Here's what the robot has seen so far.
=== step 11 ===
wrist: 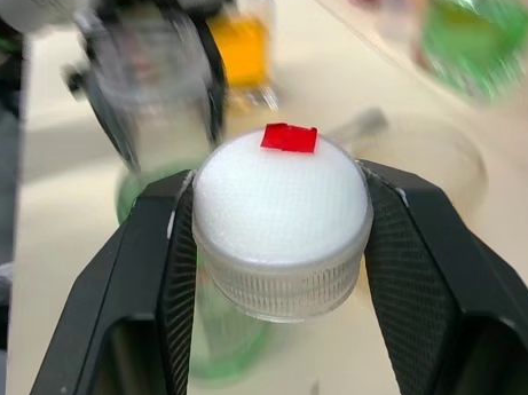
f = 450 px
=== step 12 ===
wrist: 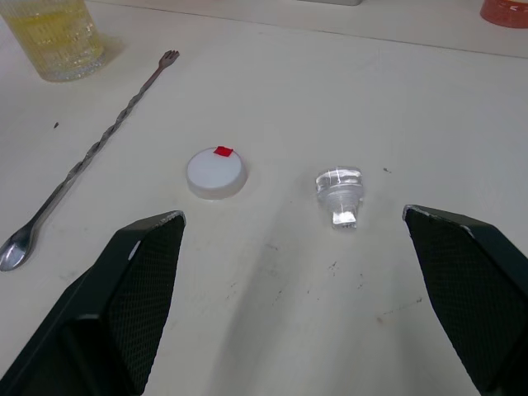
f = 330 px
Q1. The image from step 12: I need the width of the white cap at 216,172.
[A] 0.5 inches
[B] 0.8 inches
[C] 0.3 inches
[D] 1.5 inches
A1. [D] 1.5 inches

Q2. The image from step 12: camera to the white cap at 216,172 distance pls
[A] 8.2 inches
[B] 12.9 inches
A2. [A] 8.2 inches

